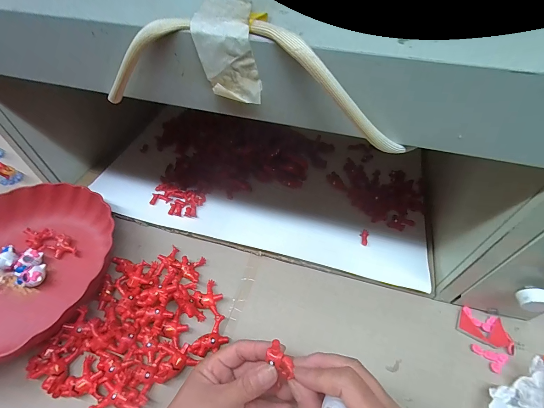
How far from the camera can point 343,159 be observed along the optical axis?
0.487 meters

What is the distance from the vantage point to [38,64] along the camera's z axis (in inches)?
14.94

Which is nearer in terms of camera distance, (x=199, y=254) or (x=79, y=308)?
(x=79, y=308)

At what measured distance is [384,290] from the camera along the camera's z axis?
1.165 ft

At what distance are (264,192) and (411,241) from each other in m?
0.222

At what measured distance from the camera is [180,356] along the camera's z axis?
0.979 feet

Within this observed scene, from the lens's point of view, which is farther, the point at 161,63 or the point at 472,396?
the point at 472,396

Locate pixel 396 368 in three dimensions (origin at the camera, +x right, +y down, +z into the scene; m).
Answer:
(0.136, 0.179, 0.309)

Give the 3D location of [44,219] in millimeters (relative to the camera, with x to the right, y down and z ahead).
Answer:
(-339, 23, 420)

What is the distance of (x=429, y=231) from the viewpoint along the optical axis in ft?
1.314

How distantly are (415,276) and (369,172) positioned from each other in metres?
0.186

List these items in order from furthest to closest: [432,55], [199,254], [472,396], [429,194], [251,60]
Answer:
[429,194]
[199,254]
[472,396]
[251,60]
[432,55]

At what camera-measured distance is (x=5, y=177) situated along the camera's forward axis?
1.544ft

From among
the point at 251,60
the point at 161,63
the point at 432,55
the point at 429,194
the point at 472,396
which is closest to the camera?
the point at 432,55

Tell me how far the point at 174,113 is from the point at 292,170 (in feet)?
0.891

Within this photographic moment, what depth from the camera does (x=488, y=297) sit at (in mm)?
334

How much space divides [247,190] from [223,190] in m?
0.038

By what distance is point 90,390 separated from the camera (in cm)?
28.2

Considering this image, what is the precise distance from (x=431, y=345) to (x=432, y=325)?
0.023 meters

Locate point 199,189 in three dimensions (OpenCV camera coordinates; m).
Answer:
(-0.115, -0.023, 0.446)

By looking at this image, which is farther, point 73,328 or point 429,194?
point 429,194

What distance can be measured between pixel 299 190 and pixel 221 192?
0.405 feet

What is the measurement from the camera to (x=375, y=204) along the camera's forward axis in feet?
1.394
